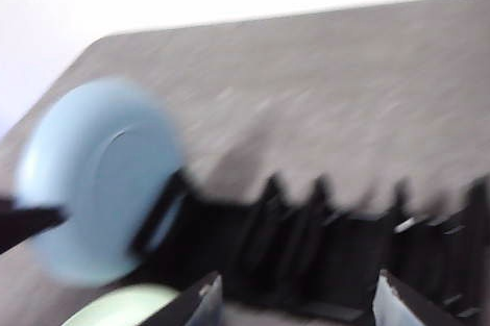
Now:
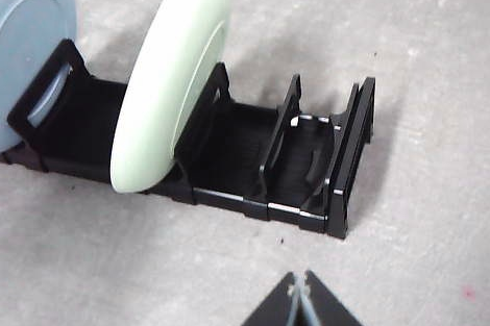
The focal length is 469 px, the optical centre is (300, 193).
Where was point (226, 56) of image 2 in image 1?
[327, 165]
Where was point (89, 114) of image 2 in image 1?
[201, 236]
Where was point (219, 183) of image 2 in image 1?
[333, 301]
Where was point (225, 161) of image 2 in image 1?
[337, 276]
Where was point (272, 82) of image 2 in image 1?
[376, 186]
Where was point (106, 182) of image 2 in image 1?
hidden
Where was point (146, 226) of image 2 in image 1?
out of view
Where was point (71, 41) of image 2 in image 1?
[184, 171]
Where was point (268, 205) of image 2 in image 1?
hidden
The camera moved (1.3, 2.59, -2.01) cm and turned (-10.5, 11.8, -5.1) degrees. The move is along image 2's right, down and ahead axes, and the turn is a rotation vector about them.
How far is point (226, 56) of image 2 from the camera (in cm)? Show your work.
In image 1: (327, 165)
Lens distortion: small
With the camera's turn undone = (327, 165) rotated by (10.5, -11.8, 5.1) degrees = (236, 74)
Disparity in y = 74 − 56 = 18 px
Pixels from centre = 74 − 193 = -119 px
Depth = (focal length × move down − pixels from centre × move ahead) ÷ disparity = (469 × 2.59 − (-119) × (-2.01)) ÷ 18 = (1214.71 − 239.19) ÷ 18 = 975.52 ÷ 18 = 54.2 cm
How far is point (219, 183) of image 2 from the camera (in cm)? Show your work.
In image 1: (333, 301)
Lens distortion: small
With the camera's turn undone = (333, 301) rotated by (10.5, -11.8, 5.1) degrees = (230, 212)
Disparity in y = 212 − 183 = 29 px
Pixels from centre = 212 − 193 = 19 px
Depth = (focal length × move down − pixels from centre × move ahead) ÷ disparity = (469 × 2.59 − 19 × (-2.01)) ÷ 29 = (1214.71 − (-38.19)) ÷ 29 = 1252.9 ÷ 29 = 43.2 cm
